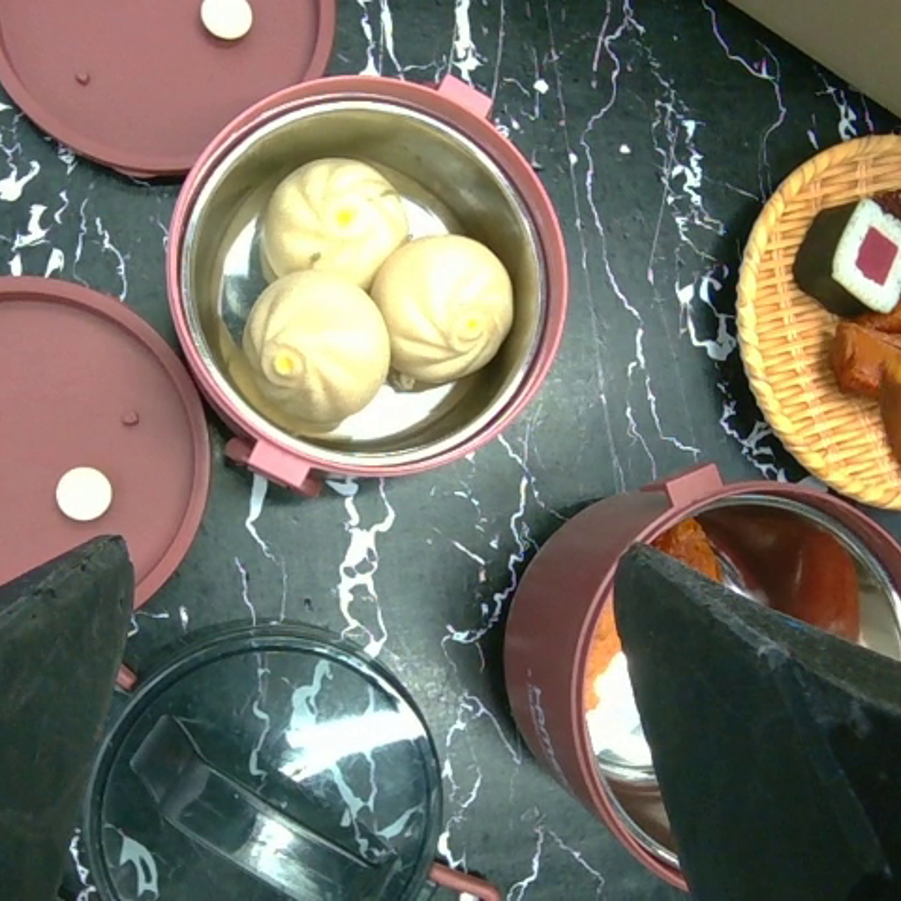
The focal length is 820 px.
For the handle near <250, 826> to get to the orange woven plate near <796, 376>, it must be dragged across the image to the right.
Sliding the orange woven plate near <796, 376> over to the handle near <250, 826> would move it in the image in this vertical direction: down.
